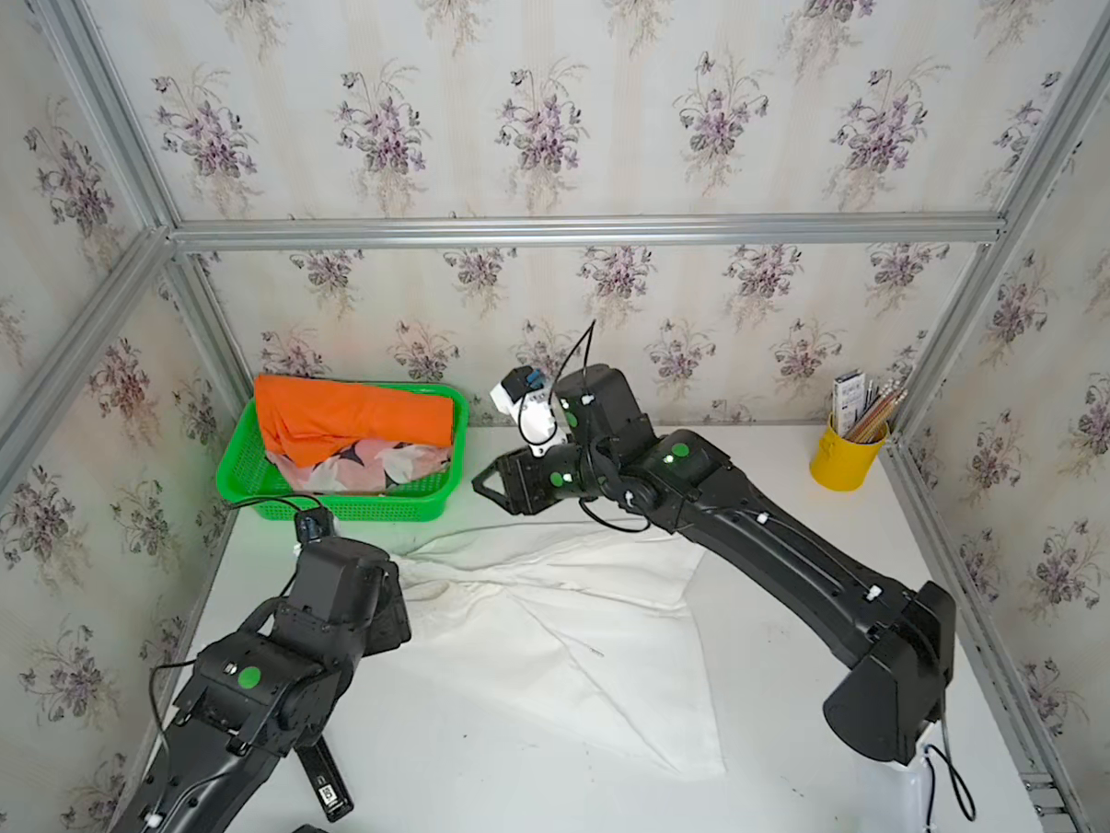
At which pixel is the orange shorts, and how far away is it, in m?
(303, 421), 1.100 m
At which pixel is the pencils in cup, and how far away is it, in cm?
(862, 408), 108.8 cm
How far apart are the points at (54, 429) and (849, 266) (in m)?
1.08
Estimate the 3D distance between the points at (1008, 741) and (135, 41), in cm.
138.8
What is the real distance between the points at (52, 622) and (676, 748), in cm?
75.9
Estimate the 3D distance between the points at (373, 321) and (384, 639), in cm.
65.6
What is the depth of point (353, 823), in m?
0.82
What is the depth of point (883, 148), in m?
0.92
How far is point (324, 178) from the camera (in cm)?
93.5
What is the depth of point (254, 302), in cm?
108.0
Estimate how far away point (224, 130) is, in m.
0.88
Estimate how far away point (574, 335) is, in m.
1.14
